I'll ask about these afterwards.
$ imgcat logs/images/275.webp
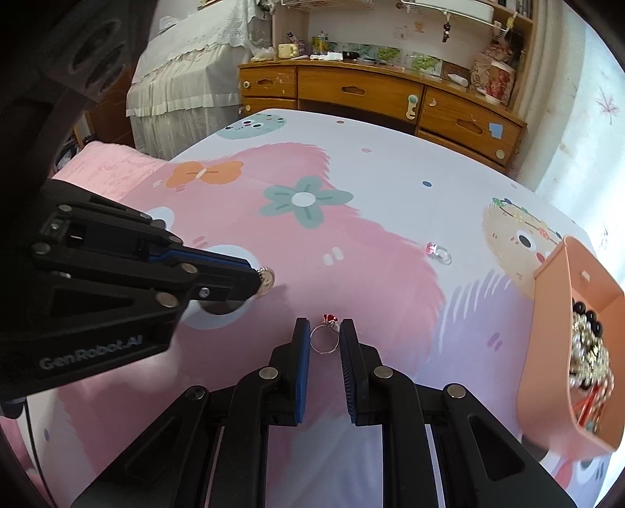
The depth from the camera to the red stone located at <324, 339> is 13 centimetres.
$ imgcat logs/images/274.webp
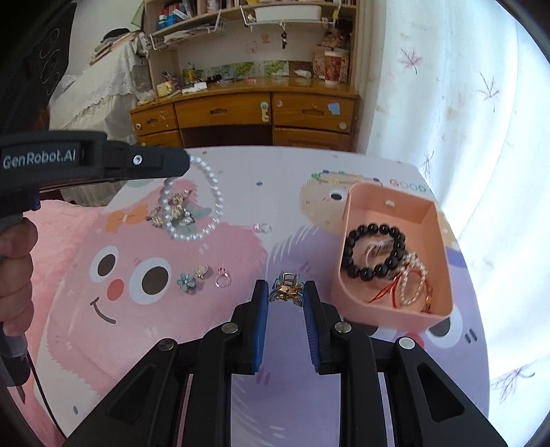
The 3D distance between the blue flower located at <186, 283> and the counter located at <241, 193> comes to 18 centimetres.
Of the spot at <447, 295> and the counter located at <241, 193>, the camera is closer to the spot at <447, 295>.
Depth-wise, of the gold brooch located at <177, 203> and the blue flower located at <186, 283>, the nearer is the blue flower.
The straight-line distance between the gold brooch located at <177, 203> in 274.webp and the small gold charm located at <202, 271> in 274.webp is 15 centimetres.
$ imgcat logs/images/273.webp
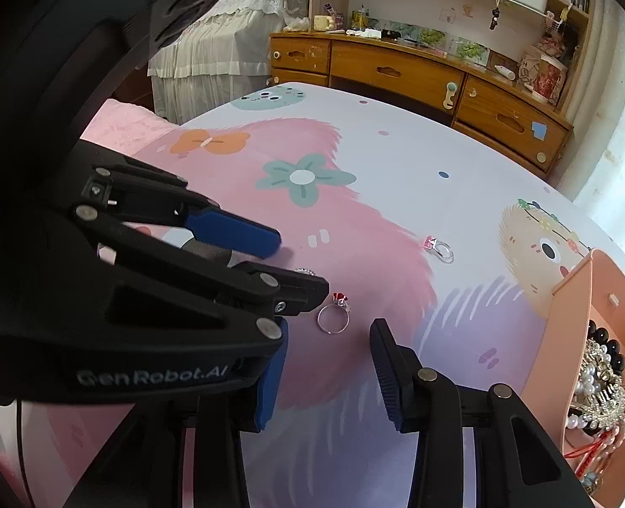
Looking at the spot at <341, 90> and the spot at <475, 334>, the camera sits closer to the spot at <475, 334>.
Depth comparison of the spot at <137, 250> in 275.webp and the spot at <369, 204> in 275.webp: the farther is the spot at <369, 204> in 275.webp.
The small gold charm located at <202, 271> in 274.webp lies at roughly 24 centimetres from the camera.
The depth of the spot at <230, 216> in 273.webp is 13 centimetres.
